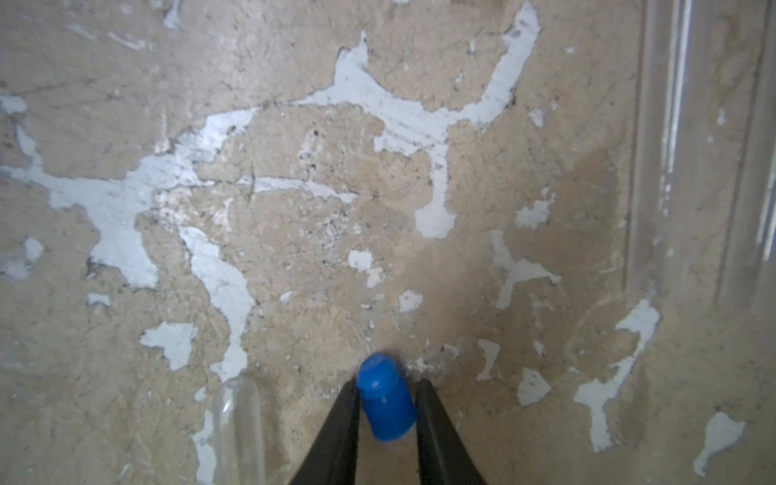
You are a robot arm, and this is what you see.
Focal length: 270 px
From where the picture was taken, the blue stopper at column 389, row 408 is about 8.6cm away.
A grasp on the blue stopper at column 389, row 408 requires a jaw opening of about 1.5cm.
